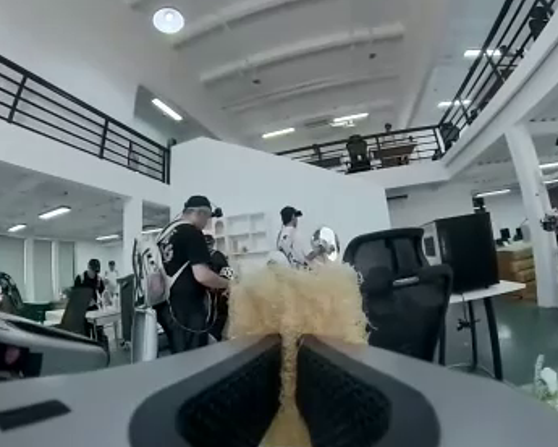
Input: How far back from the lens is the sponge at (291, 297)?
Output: Roughly 11 centimeters.
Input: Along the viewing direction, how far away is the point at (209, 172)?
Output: Roughly 423 centimeters.
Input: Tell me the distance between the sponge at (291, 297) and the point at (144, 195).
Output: Roughly 448 centimeters.
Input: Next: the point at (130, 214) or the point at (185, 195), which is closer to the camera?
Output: The point at (130, 214).
